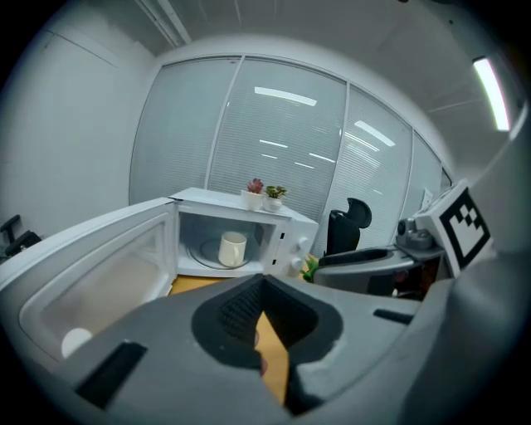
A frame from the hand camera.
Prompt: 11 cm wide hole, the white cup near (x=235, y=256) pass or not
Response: yes

